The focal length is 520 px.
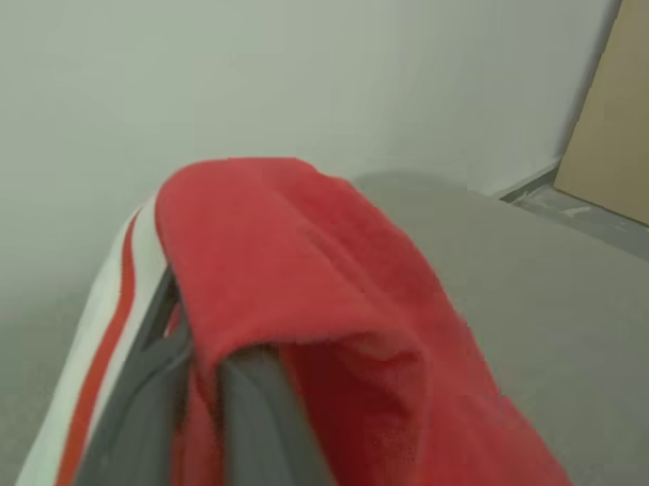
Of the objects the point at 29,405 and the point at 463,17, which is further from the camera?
the point at 463,17

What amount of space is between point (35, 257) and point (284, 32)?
37.2 cm

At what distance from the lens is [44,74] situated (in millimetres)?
415

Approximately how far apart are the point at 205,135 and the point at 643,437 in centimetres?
45.8

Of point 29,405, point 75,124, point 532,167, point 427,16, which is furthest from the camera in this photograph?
point 532,167

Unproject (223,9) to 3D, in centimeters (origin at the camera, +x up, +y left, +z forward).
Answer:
(23.9, 10.0, 52.4)

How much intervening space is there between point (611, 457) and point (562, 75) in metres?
1.005

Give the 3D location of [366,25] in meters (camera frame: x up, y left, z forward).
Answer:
(0.274, -0.050, 0.689)

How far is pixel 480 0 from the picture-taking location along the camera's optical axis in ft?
2.772

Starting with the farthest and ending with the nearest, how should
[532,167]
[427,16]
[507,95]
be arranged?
[532,167] → [507,95] → [427,16]

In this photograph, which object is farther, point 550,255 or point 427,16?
point 427,16

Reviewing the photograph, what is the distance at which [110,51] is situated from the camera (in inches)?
17.85

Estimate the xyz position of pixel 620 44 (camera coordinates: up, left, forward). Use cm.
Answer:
(39.0, -56.9, 117.0)

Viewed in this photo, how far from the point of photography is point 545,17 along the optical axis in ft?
3.319

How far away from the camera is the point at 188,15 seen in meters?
0.497

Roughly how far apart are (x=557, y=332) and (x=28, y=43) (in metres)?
0.470

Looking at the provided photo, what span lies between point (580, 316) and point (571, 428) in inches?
4.93

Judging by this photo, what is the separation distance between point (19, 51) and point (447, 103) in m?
0.685

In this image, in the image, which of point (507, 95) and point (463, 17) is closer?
point (463, 17)

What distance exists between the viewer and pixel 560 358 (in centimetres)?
38.9

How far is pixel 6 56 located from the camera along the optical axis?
0.386 meters

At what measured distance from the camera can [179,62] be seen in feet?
1.682

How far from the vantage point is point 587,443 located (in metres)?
0.328
